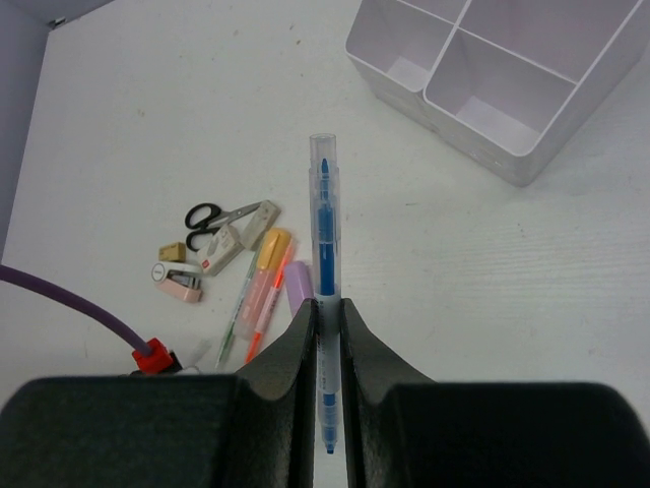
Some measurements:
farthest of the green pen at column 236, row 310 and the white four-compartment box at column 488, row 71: The green pen.
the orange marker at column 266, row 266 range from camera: 40.4 cm.
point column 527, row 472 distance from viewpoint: 2.9 cm.
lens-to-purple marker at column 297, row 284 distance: 38.3 cm.
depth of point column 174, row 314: 46.7 cm.
